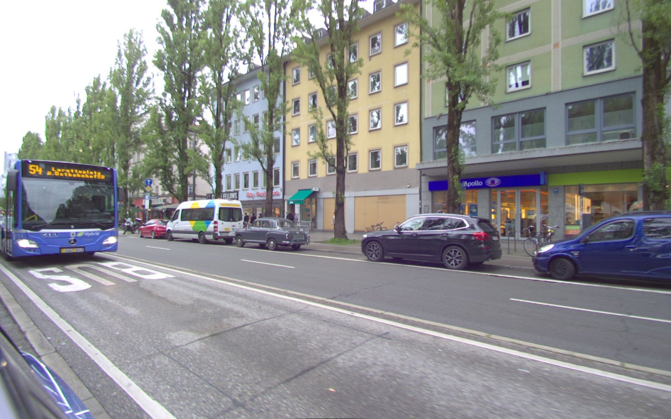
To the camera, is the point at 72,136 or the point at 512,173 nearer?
the point at 512,173

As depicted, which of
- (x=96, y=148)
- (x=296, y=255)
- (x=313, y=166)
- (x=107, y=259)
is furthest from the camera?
(x=96, y=148)

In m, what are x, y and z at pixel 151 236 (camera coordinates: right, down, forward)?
(-13.16, 1.99, 25.67)

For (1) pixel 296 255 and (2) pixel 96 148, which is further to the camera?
(2) pixel 96 148

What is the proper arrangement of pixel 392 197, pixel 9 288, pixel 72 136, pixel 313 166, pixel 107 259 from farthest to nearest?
pixel 72 136 > pixel 313 166 > pixel 392 197 > pixel 107 259 > pixel 9 288

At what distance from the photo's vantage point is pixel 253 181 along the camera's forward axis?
120 ft

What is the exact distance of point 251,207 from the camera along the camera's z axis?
1433 inches

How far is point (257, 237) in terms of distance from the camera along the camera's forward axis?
667 inches

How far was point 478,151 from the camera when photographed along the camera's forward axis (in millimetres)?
20764

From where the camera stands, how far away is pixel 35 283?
7.30m

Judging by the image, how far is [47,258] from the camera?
11.6 meters

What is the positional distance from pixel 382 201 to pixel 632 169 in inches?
546

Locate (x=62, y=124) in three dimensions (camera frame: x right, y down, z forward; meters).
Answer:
(-52.57, -16.00, 68.46)

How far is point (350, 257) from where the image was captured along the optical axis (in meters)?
13.9

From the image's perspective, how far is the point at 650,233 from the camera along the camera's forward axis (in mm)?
7780

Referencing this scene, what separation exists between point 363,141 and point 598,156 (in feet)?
48.3

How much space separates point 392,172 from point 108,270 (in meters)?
19.4

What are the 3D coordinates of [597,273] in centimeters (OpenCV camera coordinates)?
(638, 152, 833)

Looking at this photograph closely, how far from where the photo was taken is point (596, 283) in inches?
326

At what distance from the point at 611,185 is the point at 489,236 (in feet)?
38.2

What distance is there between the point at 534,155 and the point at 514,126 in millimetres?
3057

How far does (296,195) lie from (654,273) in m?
25.3

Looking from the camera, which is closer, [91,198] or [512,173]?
[91,198]
